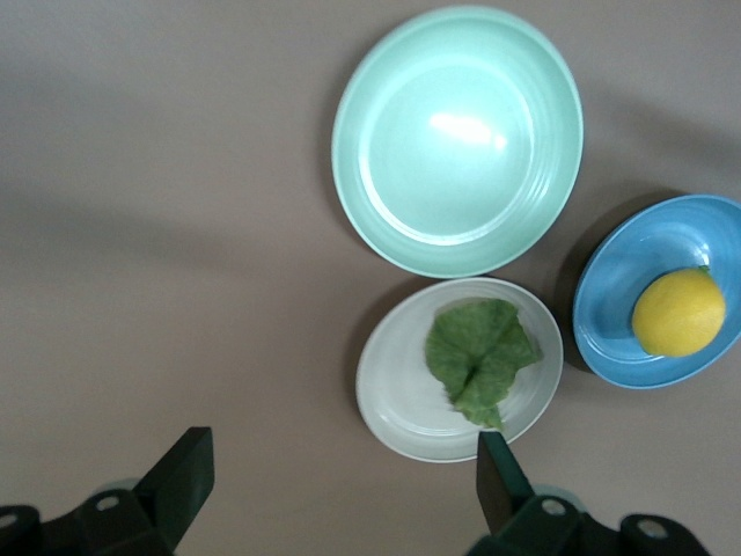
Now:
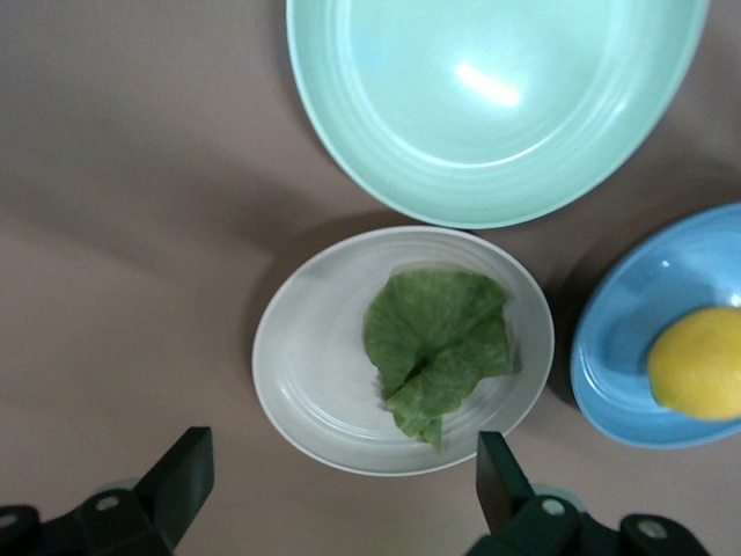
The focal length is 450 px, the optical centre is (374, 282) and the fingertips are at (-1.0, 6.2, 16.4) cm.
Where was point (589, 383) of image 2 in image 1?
[597, 352]
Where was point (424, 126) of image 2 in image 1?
[431, 218]
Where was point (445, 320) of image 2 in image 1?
[479, 336]
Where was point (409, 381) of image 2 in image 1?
[467, 385]
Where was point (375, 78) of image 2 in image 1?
[391, 197]
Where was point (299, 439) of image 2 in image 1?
[401, 448]
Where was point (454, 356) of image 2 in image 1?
[493, 359]
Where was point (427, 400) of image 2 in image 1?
[483, 395]
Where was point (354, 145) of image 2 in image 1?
[391, 243]
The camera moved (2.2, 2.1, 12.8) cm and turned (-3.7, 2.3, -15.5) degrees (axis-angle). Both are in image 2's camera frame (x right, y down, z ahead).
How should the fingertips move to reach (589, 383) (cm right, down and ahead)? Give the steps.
In image 1: (597, 352)
Lens distortion: small
Corrected for the turn = (597, 352) rotated by (3.7, -2.3, 15.5) degrees = (551, 375)
Parallax in x = 551 − 589 = -38 px
Pixels from centre = 551 − 374 = 177 px
Depth = (focal length × move right − pixels from centre × move ahead) / parallax = (450 × 2.2 − 177 × 12.8) / (-38) = (990 − 2265.6) / (-38) = -1275.6 / (-38) = 33.6 cm
Right of the camera ≈ 16.3 cm
Down from the camera ≈ 7.6 cm
From the fingertips = (right, down, depth) − fingertips = (16.3, 7.6, 33.6) − (-1.0, 6.2, 16.4) = (17.3, 1.4, 17.2) cm
Between the fingers? no
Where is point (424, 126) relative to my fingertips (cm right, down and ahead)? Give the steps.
In image 1: (431, 218)
Lens distortion: small
Corrected for the turn = (431, 218) rotated by (3.7, -2.3, 15.5) degrees = (432, 204)
Parallax in y = 204 − 126 = 78 px
Pixels from centre = 204 − 282 = -78 px
Depth = (focal length × move down − pixels from centre × move ahead) / parallax = (450 × 2.1 − (-78) × 12.8) / 78 = (945 − (-998.4)) / 78 = 1943.4 / 78 = 24.9 cm
Right of the camera = (x − centre x) × depth / focal length = (424 − 374) × 24.9 / 450 = 2.8 cm
Down from the camera = (y − centre y) × depth / focal length = (126 − 282) × 24.9 / 450 = -8.6 cm
From the fingertips = (right, down, depth) − fingertips = (2.8, -8.6, 24.9) − (-1.0, 6.2, 16.4) = (3.8, -14.8, 8.5) cm
Between the fingers? no
